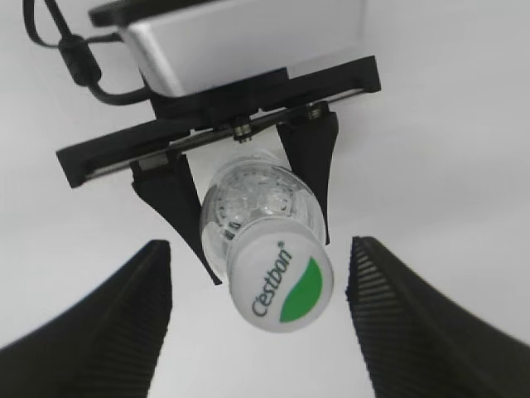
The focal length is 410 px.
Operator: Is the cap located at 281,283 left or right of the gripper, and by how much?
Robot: 0.005 m to the right.
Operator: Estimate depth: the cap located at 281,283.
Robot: About 0.117 m.
